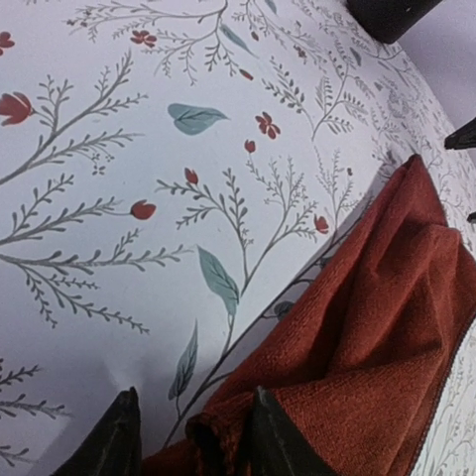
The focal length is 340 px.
the towel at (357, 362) lateral offset from the jaws ... right by 2.6 inches
end effector to the towel axial ... 1.0 inches
